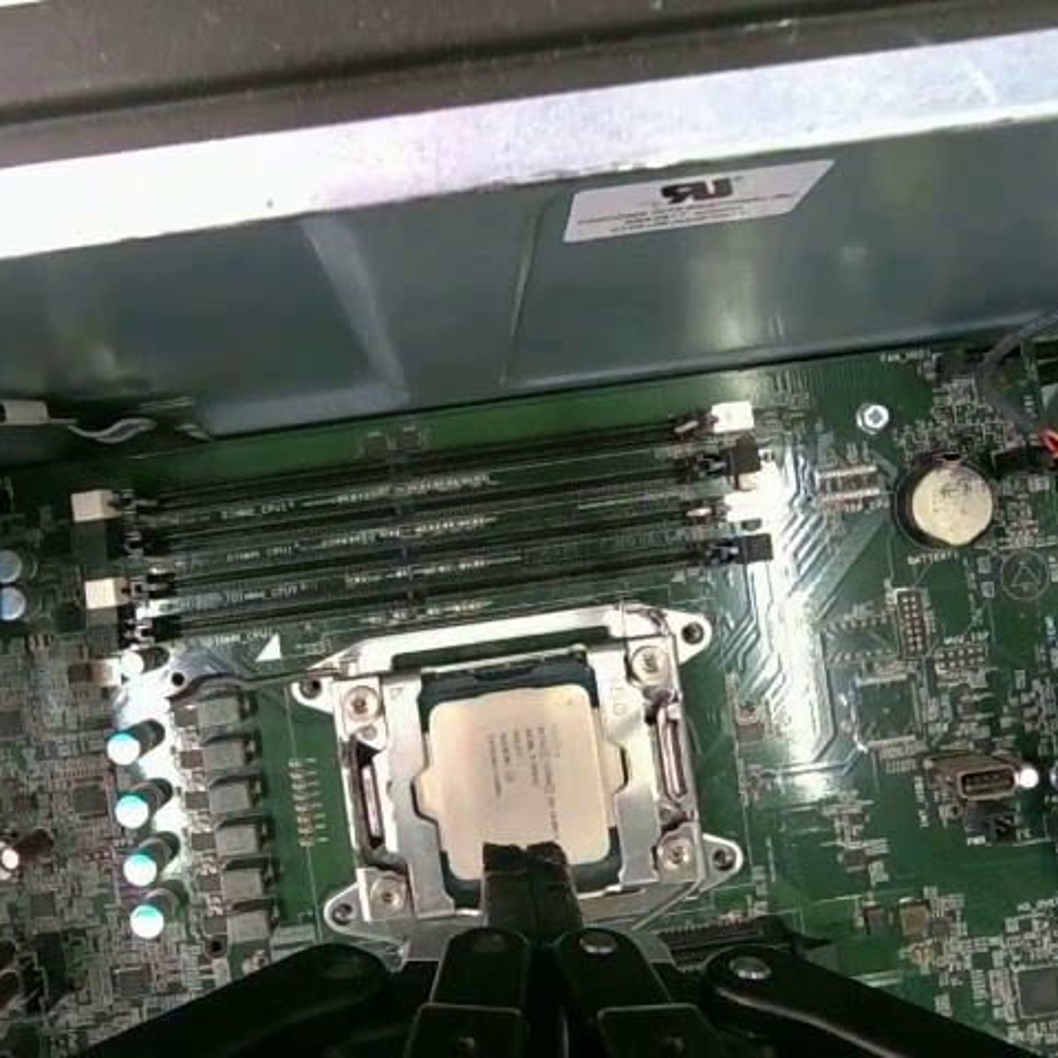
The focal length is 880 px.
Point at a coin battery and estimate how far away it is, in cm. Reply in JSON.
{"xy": [942, 505], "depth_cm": 20.9}
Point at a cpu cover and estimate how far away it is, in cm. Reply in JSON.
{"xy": [375, 774], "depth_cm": 20.7}
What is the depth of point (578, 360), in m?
0.192
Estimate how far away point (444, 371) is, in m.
0.181
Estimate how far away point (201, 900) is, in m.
0.212
